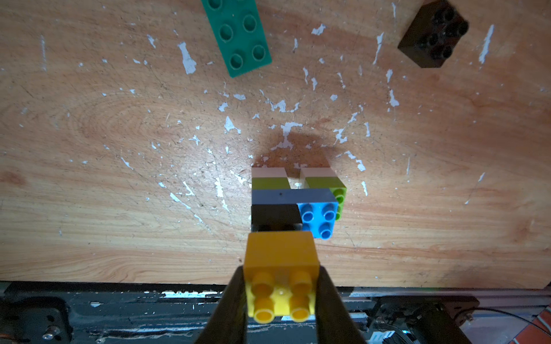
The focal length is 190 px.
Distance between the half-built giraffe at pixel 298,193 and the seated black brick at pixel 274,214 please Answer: 0.033 metres
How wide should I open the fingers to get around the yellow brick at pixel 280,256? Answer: 0.030 metres
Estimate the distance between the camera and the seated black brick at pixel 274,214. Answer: 0.116 metres
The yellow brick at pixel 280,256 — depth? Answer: 0.082 metres
